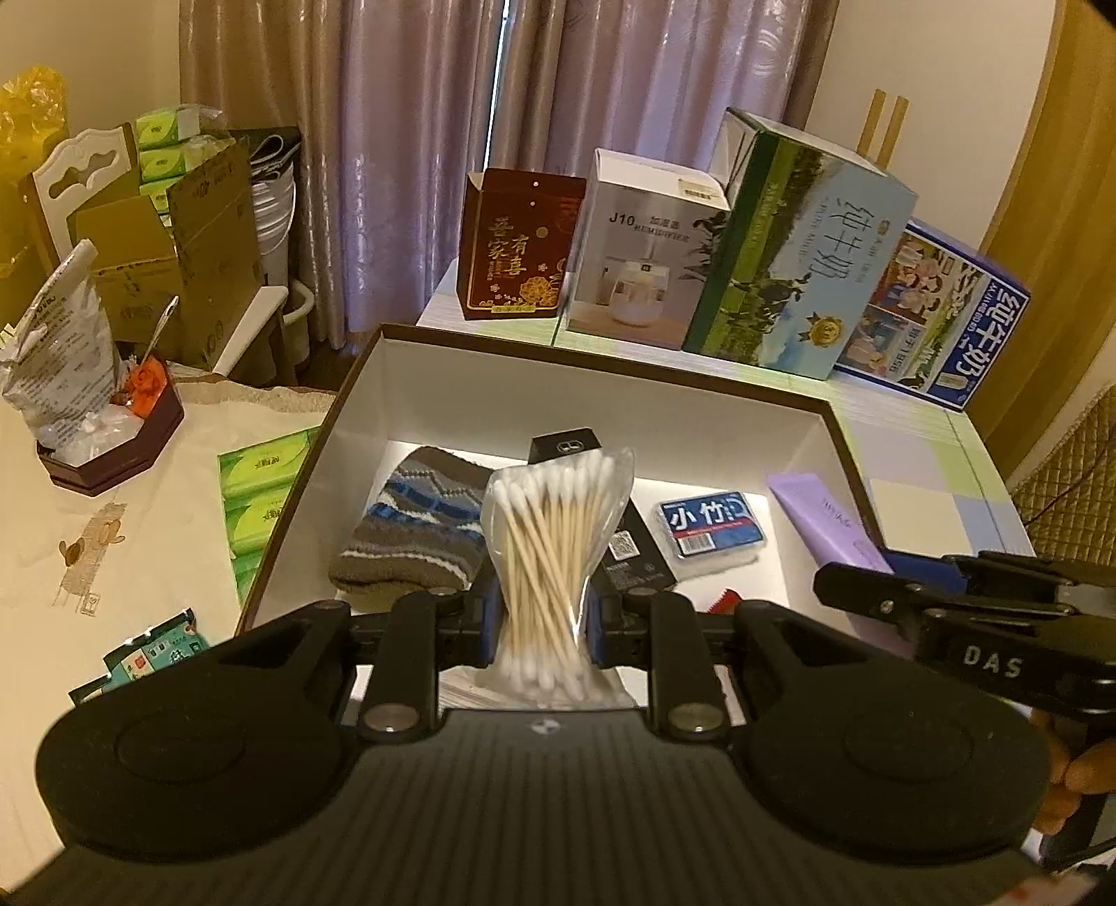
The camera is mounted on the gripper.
Not the length, the width: how wide is the brown box located at [521, 218]? (in centimeters) Tell me briefly. I'd put it at 11.3 centimetres.
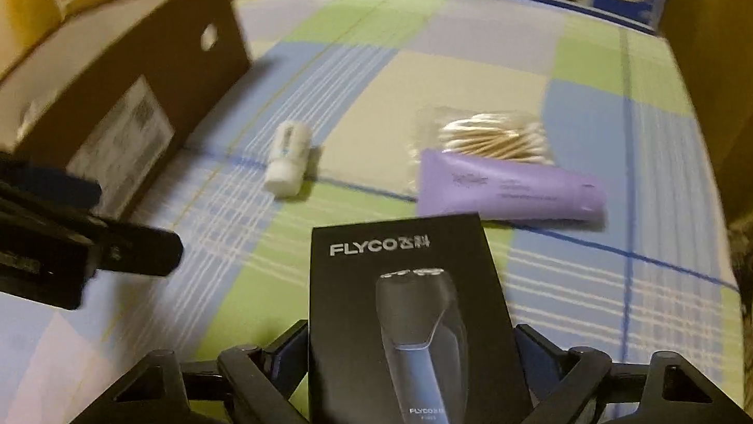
Not the length, the width: how wide is the purple tube? (in centimeters) Tell me briefly. I'd put it at 3.5 centimetres.
